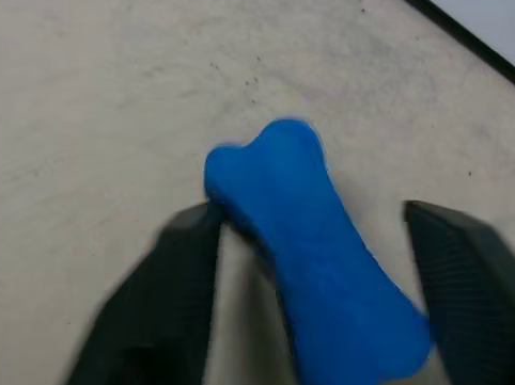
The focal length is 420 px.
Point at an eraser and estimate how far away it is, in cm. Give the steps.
Position in the image: (318, 278)
Opposite edges: (257, 136), (378, 383)
Span in pixels = sqrt((378 - 257)^2 + (383 - 136)^2) = 275 px
True span: about 6.8 cm
Distance = focal length * true span / span in pixels = 420 * 6.8 / 275 = 10.4 cm
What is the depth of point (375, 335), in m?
0.094
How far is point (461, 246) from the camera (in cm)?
7.8
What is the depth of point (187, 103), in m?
0.150
